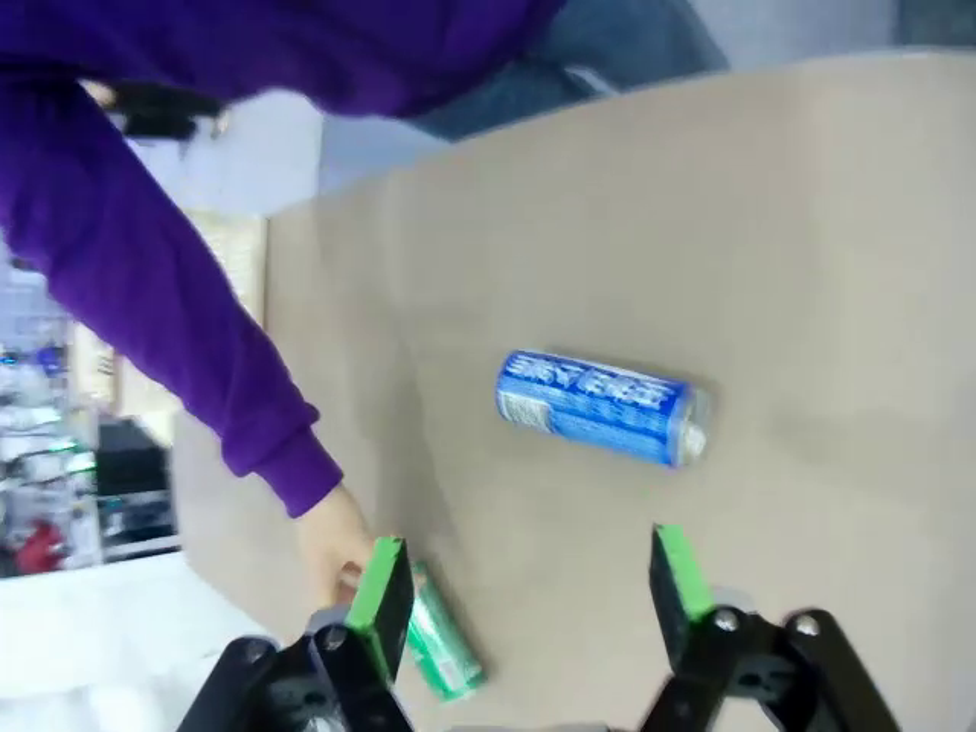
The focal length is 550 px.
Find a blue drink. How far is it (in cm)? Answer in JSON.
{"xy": [598, 406], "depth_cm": 31.3}
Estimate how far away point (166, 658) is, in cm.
148.0
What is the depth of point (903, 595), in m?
0.240
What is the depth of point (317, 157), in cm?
192.6
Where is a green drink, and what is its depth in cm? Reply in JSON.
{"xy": [441, 650], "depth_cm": 41.7}
